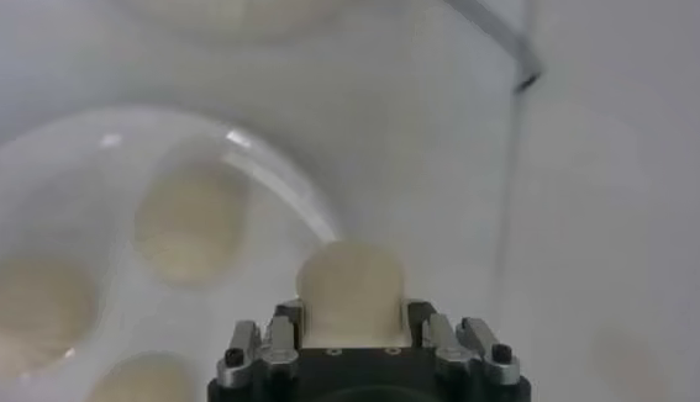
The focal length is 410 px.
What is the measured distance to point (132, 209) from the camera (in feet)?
1.00

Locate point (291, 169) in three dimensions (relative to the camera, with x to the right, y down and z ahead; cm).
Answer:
(-4.8, -2.5, 33.4)

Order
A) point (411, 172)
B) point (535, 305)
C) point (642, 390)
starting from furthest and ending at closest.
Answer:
1. point (642, 390)
2. point (535, 305)
3. point (411, 172)

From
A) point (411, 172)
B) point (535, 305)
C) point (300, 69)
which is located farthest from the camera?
point (535, 305)

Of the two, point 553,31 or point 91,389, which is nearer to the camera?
point 91,389

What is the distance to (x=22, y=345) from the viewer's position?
0.878 feet

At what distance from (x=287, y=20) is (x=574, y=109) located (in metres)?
0.34

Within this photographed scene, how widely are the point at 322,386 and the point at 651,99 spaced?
571mm

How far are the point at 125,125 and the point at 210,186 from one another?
2.95 inches

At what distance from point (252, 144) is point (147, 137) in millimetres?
77

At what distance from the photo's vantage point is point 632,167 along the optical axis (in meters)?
0.51

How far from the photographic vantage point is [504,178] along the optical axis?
0.45 meters

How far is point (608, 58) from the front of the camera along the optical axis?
0.49 meters

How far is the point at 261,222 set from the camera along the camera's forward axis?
0.34 metres

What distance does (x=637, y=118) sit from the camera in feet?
1.68

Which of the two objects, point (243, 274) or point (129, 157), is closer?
point (129, 157)

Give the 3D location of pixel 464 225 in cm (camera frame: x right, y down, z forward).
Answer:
(11.8, 2.5, 42.4)

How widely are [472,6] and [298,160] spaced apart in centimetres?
25.2

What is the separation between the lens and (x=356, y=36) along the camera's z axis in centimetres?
38.6

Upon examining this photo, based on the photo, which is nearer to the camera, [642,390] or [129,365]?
[129,365]

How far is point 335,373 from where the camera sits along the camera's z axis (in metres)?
0.15

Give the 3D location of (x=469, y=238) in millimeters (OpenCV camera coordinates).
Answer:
(123, 39, 426)

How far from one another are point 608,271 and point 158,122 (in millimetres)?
506
